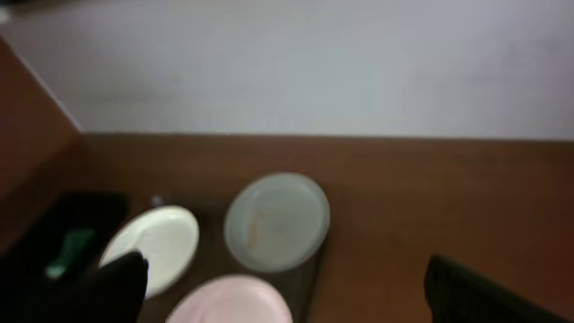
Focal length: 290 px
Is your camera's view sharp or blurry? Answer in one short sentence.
The view is blurry and out of focus.

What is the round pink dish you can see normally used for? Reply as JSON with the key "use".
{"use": "holding or serving food"}

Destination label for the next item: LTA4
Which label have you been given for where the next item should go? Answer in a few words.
Label LTA4

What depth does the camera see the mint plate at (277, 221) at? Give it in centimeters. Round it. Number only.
53

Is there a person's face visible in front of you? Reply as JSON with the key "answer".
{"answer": "no"}

